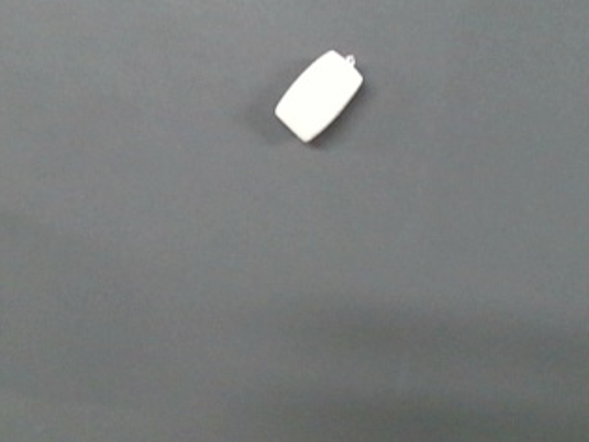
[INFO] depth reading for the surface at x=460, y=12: 543mm
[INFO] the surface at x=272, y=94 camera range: 555mm
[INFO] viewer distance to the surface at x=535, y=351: 582mm
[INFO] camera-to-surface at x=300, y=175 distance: 564mm
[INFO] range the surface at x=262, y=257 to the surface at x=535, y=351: 232mm
